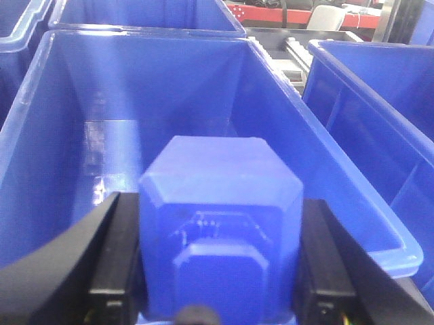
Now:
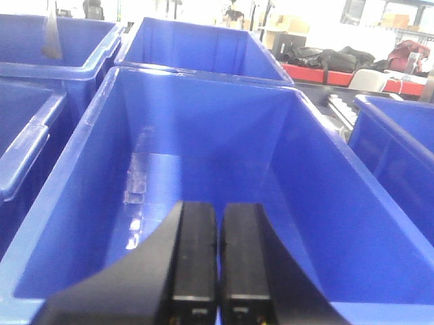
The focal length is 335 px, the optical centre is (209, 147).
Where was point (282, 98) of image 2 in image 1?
[235, 50]
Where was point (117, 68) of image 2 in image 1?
[52, 32]
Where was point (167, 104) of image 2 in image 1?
[115, 67]
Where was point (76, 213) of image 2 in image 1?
[26, 200]
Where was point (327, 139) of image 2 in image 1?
[280, 92]
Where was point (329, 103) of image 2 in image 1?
[287, 47]
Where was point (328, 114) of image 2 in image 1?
[286, 58]
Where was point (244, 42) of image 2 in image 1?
out of view
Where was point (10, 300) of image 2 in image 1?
out of view
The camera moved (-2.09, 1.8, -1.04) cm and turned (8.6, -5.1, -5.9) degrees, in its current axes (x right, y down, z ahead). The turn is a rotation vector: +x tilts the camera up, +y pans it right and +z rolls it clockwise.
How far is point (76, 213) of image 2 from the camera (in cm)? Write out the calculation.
In image 1: (26, 200)
Lens distortion: small
With the camera's turn undone = (26, 200) rotated by (-8.6, 5.1, 5.9) degrees = (51, 232)
Disparity in x = 51 - 76 = -25 px
Pixels from centre = 51 - 209 = -158 px
Depth = (focal length × move right - pixels from centre × move ahead) / disparity = (335 × (-2.09) - (-158) × (-1.04)) / (-25) = (-700.15 - 164.32) / (-25) = -864.47 / (-25) = 34.6 cm
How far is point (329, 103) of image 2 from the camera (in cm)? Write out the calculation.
In image 1: (287, 47)
Lens distortion: small
With the camera's turn undone = (287, 47) rotated by (-8.6, 5.1, 5.9) degrees = (324, 108)
Disparity in x = 324 - 329 = -5 px, too small to triangulate
Estimated depth ≈ 114.9 cm
